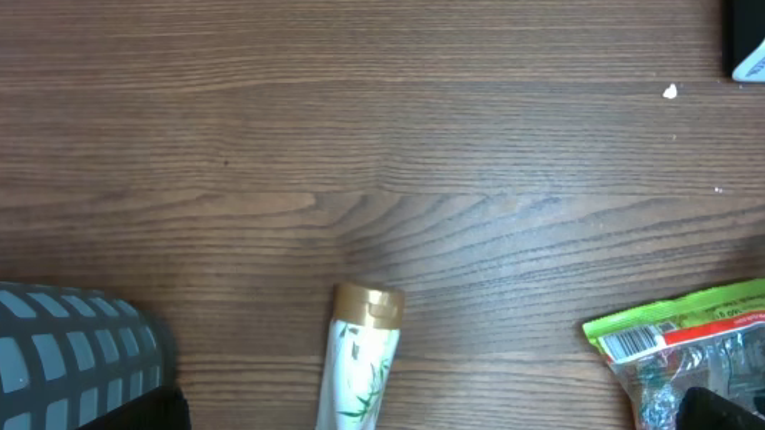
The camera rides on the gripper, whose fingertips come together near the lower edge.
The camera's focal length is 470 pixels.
Q1. How long is a straight line from the fingertips to the packet located at (x=692, y=340)?
A1. 306 millimeters

Q2. How far in front of the tool tip does the gold cap located at (x=369, y=305) sit along the gripper's pointing direction, ignoring sideways offset?
A2. 185 millimeters

Q3. Find the left/right offset of the gold cap located at (x=369, y=305) relative to the tips of the gripper.
A3. left: 37 millimeters

